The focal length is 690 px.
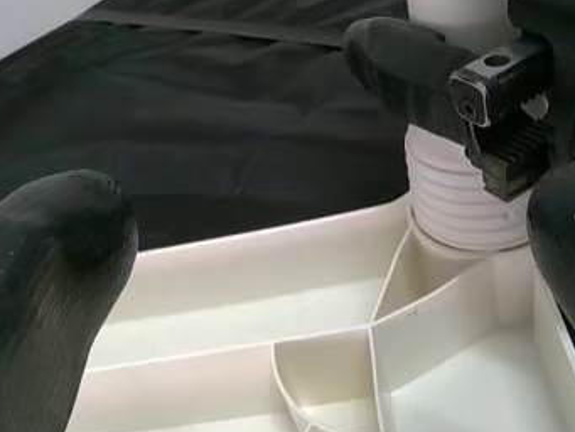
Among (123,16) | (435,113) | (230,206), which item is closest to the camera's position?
(435,113)

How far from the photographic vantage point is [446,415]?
0.20m

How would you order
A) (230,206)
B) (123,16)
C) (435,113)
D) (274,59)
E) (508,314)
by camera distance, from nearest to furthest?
(435,113), (508,314), (230,206), (274,59), (123,16)

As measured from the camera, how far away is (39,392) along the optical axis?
2.80 inches

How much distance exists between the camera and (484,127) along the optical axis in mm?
155

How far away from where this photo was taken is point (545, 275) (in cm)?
10.2

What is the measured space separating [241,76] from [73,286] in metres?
0.34

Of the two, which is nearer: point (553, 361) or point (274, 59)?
point (553, 361)

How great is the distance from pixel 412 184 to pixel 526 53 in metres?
0.09

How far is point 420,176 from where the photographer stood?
8.45 inches

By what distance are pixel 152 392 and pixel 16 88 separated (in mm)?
338

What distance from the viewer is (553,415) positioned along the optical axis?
19.6 centimetres

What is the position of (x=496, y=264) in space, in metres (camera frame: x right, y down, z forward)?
(0.064, 0.014, 0.213)

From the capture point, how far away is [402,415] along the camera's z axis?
0.21 metres

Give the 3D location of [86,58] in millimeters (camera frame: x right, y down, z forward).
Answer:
(-151, -118, 500)

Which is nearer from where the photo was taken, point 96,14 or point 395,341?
point 395,341

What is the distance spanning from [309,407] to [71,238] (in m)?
0.15

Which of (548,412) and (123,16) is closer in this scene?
(548,412)

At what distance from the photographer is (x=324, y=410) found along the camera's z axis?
0.22 meters

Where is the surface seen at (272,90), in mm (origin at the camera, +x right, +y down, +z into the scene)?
(-9, -72, 388)

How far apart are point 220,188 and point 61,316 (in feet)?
0.84

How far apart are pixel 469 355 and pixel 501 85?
10.6cm

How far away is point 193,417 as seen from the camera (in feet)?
0.74
